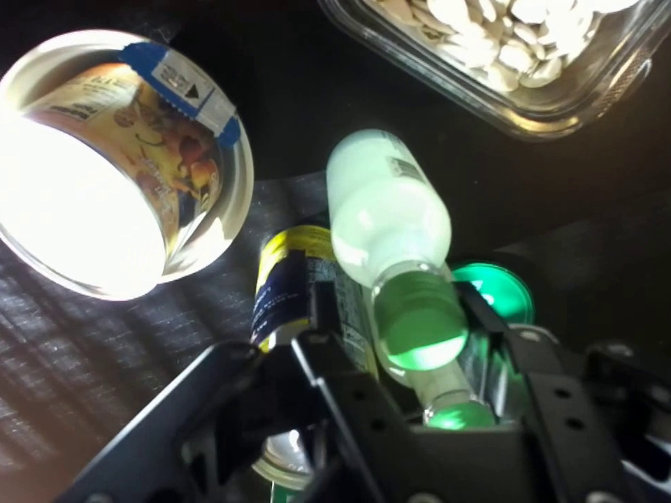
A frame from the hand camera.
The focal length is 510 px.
- I want to know how far the surface at (478, 124) is from the camera. (in mm)
- 291 mm
- What distance is the surface at (163, 28) from the camera at (mm)?
- 259 mm
- Quick one: depth of the surface at (133, 22) (mm)?
- 257 mm
- For the log: distance between the surface at (478, 222) and the surface at (428, 322) (mm)?
- 185 mm
